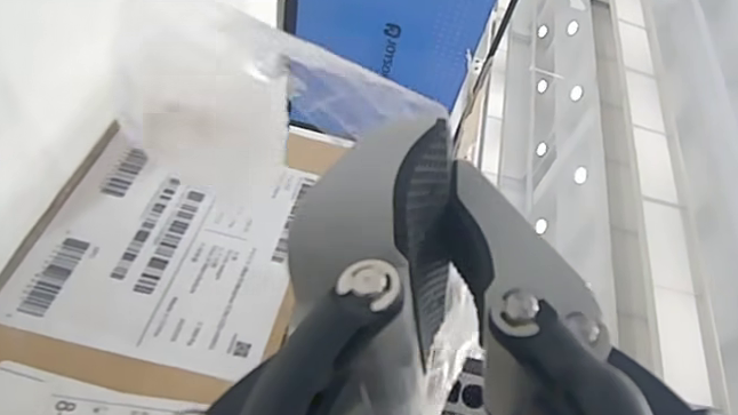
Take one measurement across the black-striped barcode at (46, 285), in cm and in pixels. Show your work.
Real span ≈ 3.0 cm
Edge pixels: (28, 314), (77, 239)
Span in pixels = √((77 - 28)² + (314 - 239)²) = 90 px
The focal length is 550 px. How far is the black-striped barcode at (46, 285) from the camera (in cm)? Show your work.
Depth = focal length · real span / span in pixels = 550 · 3.0 / 90 = 18.3 cm
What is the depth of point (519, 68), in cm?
814.2
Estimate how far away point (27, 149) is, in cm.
19.1
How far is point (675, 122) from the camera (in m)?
6.299
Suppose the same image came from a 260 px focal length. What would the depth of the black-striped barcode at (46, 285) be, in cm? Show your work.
Depth = focal length · real span / span in pixels = 260 · 3.0 / 90 = 8.7 cm
